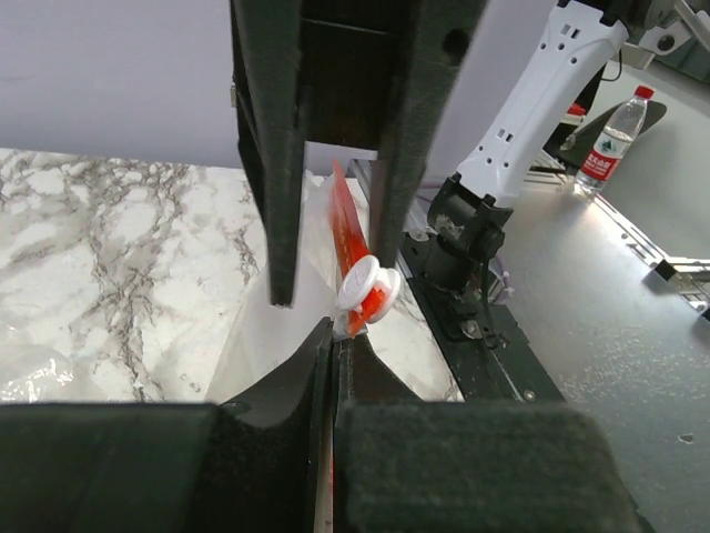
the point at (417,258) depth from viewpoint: 60.5 centimeters.
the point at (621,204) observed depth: 241.5 centimeters.
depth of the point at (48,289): 41.9 centimeters.
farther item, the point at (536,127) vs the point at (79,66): The point at (79,66).
